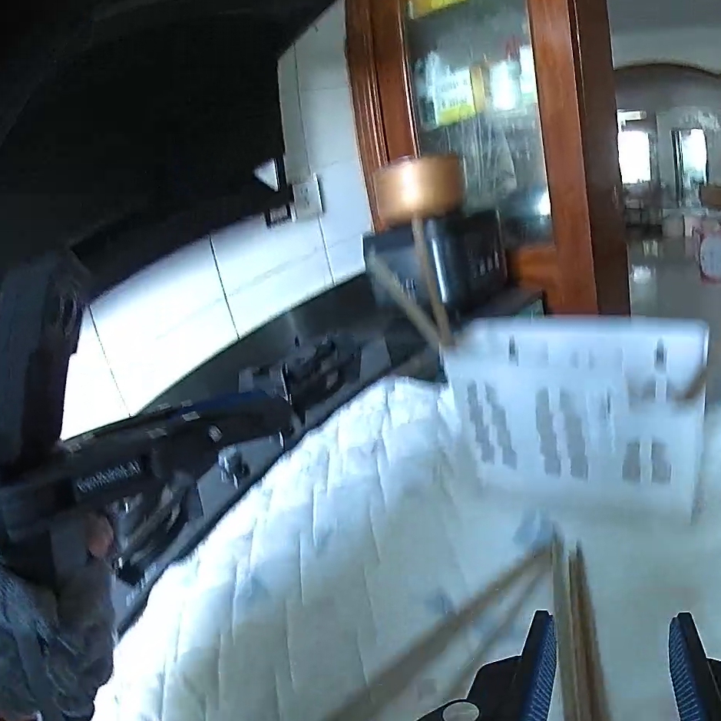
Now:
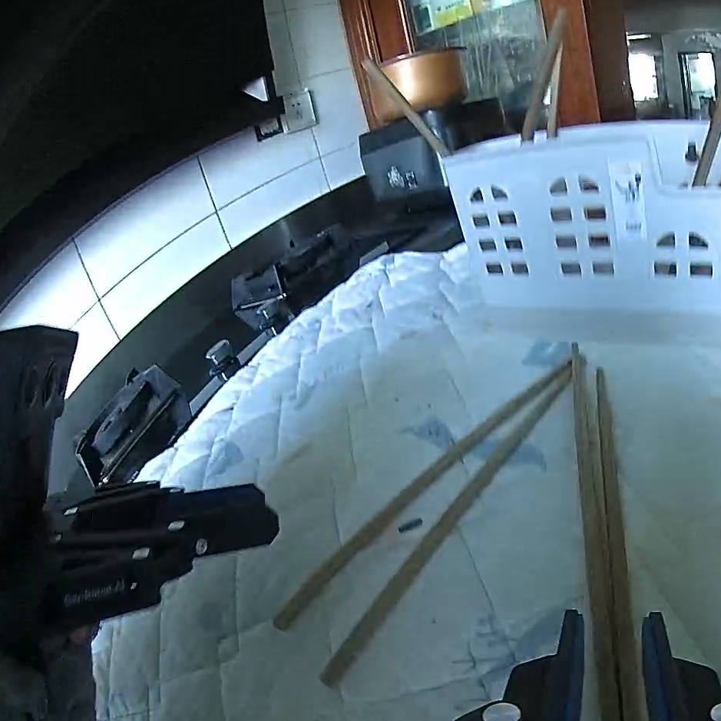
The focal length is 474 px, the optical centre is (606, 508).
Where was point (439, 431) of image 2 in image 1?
[444, 602]
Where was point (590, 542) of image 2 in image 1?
[563, 715]
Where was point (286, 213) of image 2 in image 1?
[292, 305]
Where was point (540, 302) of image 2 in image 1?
[525, 484]
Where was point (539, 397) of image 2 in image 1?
[525, 576]
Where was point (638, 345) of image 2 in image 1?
[608, 530]
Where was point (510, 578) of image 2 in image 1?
out of view
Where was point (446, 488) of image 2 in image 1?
[453, 659]
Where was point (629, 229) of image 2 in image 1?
[601, 439]
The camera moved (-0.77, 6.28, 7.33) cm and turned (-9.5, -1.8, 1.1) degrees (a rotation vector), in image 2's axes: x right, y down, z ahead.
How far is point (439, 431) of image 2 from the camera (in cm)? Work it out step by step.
Same point in image 1: (444, 602)
Lens distortion: too large to triangulate
Depth by eye ≈ 26.8 cm
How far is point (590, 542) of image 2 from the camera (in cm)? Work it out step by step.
Same point in image 1: (563, 715)
Lens distortion: too large to triangulate
Depth by eye ≈ 20.4 cm
